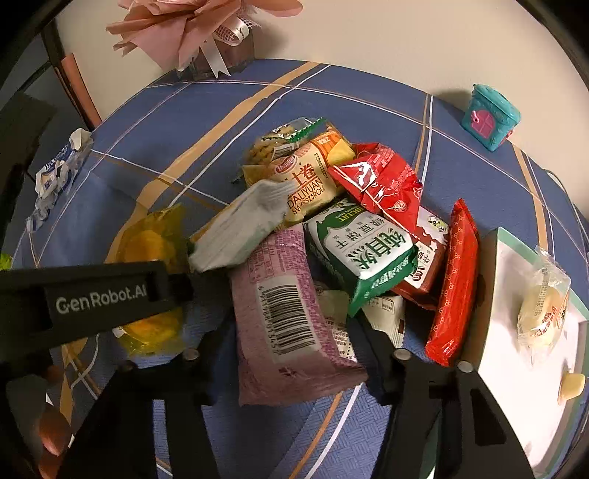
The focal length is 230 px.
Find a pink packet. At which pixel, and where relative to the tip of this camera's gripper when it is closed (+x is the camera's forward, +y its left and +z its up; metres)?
(287, 313), offset (-0.032, 0.004, 0.010)

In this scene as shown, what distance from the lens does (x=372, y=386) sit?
73mm

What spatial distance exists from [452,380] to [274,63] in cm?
51.9

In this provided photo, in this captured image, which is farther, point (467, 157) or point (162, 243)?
point (467, 157)

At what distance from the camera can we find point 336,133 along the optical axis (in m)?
0.163

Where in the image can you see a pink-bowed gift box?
(217,48)

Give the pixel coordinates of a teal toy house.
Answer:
[491,116]

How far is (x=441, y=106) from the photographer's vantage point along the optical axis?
0.861 feet

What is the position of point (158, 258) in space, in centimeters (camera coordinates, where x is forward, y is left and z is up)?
(12.2, 8.4, -0.3)

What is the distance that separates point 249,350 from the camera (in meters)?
0.093

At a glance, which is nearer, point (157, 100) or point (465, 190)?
point (465, 190)

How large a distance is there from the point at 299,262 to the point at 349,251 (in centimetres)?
2.7

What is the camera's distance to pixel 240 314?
103 mm

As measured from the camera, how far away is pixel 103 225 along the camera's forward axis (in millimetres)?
182

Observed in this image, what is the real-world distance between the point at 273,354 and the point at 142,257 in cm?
10.1

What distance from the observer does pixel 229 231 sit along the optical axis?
113 millimetres

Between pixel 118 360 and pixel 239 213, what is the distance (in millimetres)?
156

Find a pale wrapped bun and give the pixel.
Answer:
(541, 310)

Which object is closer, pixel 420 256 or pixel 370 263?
pixel 370 263

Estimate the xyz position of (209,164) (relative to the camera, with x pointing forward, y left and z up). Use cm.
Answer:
(20.5, 8.5, 8.9)

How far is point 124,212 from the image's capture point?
18.6cm
